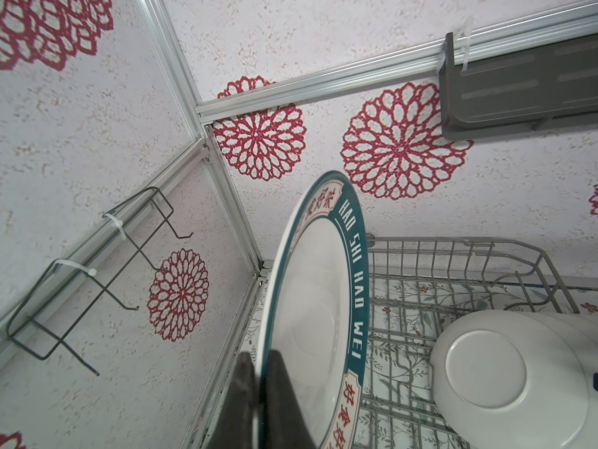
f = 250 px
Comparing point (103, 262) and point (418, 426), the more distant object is point (418, 426).
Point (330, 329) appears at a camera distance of 0.188 m.
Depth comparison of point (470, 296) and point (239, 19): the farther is point (470, 296).
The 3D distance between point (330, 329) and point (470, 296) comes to 0.483 m.
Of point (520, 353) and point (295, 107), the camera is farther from point (295, 107).
